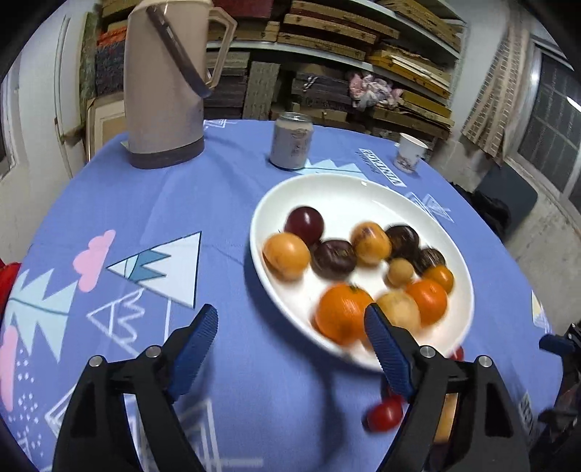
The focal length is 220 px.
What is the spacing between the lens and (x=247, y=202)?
0.276m

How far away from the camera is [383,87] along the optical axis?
1048 millimetres

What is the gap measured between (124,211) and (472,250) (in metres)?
0.547

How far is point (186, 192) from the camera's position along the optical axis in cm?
27.6

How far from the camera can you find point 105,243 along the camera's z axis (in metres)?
0.189

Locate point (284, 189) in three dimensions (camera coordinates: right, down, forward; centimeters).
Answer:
(-0.8, -6.6, 24.7)

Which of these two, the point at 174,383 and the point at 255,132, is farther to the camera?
the point at 255,132

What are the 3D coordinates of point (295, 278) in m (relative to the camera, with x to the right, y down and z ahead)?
(0.003, 0.027, 0.193)

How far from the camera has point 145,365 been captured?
6.2cm

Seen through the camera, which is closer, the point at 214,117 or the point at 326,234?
the point at 326,234

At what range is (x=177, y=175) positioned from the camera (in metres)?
0.303

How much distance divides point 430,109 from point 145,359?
179.0 cm

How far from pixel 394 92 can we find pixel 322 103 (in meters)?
0.500

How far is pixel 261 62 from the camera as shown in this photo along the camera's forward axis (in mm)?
930

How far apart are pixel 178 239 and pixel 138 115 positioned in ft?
0.784

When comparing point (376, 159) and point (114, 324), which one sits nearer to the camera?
point (114, 324)

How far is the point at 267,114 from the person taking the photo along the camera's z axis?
46.53 inches
